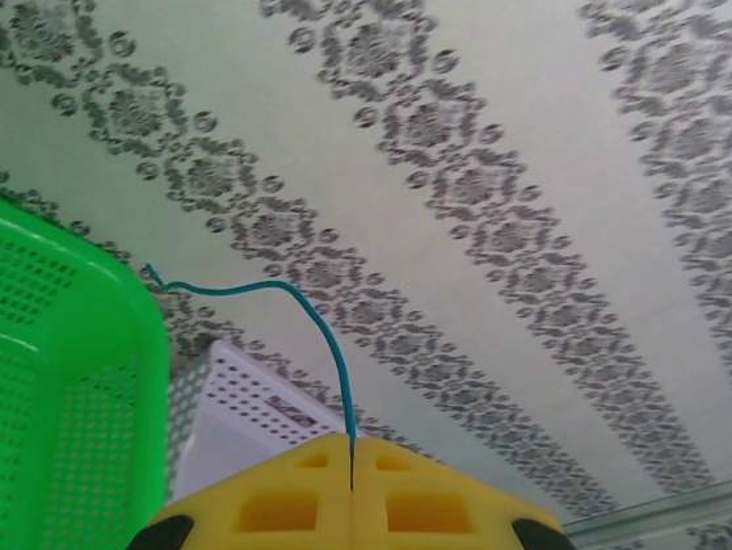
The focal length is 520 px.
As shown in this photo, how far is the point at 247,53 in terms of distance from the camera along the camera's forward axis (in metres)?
0.284

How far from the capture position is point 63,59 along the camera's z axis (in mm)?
277

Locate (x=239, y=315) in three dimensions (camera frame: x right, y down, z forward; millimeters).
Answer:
(-108, 35, 437)

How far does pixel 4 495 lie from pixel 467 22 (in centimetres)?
40.7

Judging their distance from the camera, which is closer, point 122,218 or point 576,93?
point 576,93

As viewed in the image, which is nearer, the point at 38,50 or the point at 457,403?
the point at 38,50

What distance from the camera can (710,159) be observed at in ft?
1.173

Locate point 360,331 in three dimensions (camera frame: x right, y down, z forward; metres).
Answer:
(-0.005, 0.050, 0.463)

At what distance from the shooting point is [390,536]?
2.43 inches

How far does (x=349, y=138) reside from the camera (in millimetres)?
327

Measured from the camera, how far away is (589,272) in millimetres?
429

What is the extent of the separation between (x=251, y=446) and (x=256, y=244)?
0.844 feet

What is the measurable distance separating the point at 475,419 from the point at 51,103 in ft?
1.641

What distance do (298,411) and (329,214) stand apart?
0.245 meters

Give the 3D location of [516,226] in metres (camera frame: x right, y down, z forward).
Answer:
(0.112, -0.036, 0.388)

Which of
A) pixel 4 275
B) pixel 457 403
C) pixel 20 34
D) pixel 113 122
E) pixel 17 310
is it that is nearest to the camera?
pixel 20 34

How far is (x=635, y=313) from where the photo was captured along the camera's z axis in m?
0.471

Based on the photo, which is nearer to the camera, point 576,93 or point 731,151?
point 576,93

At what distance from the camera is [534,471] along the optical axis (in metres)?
0.697

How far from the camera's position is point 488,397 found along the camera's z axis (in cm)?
55.6

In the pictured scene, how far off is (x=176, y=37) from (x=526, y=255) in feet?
0.950

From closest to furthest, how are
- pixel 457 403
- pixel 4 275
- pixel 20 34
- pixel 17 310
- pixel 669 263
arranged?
pixel 20 34
pixel 4 275
pixel 17 310
pixel 669 263
pixel 457 403

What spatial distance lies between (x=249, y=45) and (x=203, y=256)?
16.6cm
